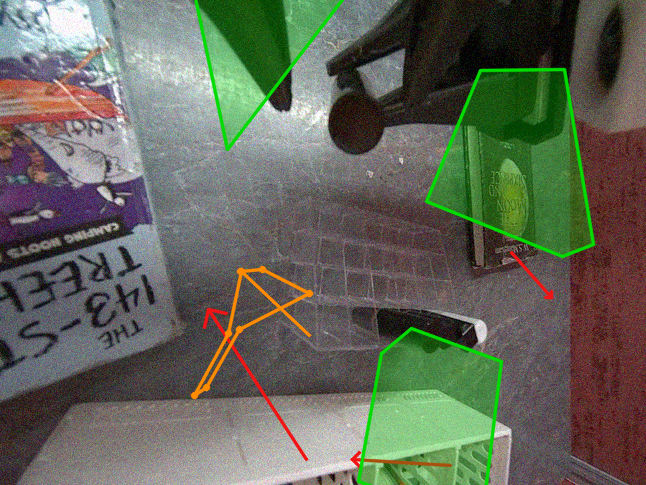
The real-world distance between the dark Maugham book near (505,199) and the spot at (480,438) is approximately 285 mm.
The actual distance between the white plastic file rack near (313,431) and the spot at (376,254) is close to 155 mm.
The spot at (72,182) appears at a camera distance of 160 mm.
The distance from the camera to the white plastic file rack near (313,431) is 181 mm.
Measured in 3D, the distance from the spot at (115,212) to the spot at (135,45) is 107 mm.
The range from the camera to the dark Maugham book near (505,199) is 357 mm.
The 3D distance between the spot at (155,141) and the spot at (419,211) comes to 252 mm.
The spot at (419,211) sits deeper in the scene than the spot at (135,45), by 113 mm.
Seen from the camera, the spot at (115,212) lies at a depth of 169 mm.
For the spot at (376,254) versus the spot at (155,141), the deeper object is the spot at (376,254).
